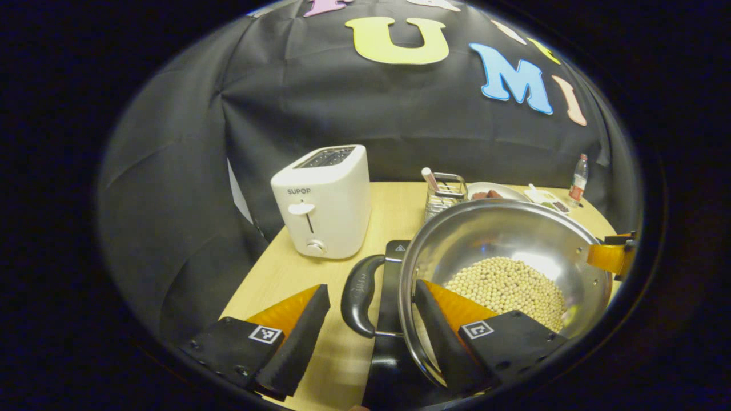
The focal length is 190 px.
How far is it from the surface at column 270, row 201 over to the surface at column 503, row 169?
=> 0.967 meters
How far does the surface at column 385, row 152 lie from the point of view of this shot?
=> 0.566 meters
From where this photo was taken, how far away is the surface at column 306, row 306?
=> 0.097 meters
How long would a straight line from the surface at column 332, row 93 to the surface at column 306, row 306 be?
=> 0.609 meters
